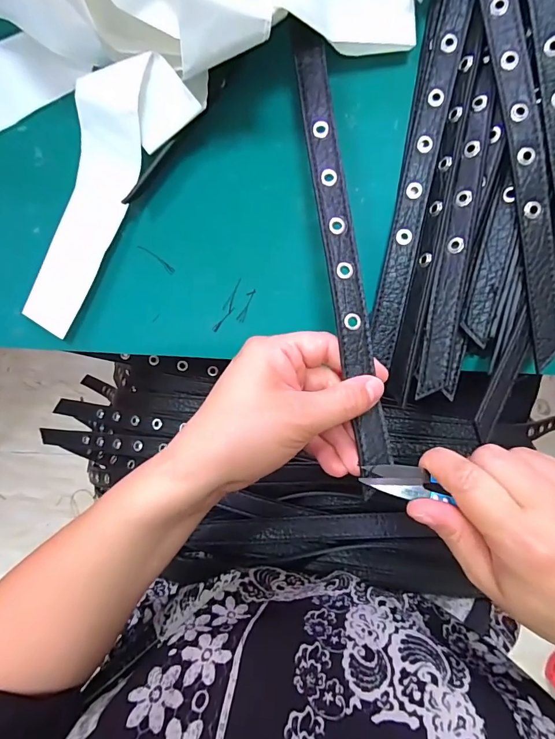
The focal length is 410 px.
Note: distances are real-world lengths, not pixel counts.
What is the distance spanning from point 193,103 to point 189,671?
0.306m

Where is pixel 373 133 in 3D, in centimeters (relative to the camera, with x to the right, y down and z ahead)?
(6.4, -15.8, 27.2)

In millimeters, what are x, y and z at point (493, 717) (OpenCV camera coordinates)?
(99, 160, 187)

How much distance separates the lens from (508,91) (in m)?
0.240

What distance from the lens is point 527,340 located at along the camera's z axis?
26.0cm

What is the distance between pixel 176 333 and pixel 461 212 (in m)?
0.202

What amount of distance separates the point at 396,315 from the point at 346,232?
6.9cm

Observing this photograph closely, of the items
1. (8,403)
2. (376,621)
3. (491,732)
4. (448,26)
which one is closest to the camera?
(491,732)

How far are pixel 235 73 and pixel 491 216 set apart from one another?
0.610 feet

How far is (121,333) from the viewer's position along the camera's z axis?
11.33 inches

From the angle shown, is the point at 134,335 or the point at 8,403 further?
the point at 8,403

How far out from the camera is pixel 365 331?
23.3cm

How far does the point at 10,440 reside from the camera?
1087 mm

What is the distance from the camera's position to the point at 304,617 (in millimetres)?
233

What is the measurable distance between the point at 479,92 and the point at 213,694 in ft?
1.191

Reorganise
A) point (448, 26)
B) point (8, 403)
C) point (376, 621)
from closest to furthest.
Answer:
point (376, 621)
point (448, 26)
point (8, 403)

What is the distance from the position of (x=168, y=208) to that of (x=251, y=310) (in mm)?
90

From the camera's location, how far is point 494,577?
0.647ft

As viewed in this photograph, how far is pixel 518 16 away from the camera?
23.6 centimetres

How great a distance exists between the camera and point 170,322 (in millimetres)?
287

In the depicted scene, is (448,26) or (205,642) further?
(448,26)

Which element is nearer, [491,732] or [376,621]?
[491,732]

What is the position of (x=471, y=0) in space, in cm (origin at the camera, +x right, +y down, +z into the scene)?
(11.9, -22.7, 25.1)
